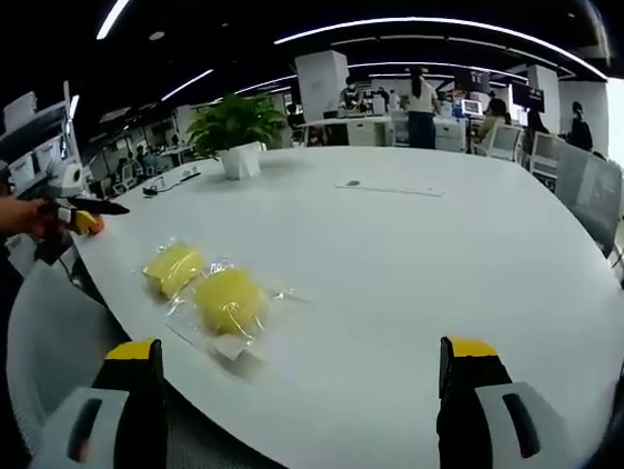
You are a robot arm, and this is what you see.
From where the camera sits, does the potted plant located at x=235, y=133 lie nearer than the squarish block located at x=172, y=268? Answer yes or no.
no
